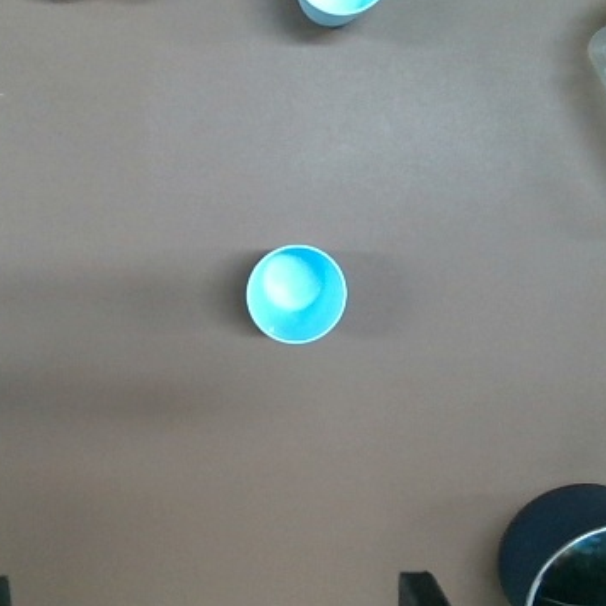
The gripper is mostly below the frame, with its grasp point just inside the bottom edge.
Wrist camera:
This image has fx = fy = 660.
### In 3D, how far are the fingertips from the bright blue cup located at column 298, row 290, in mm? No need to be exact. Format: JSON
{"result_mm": 427}

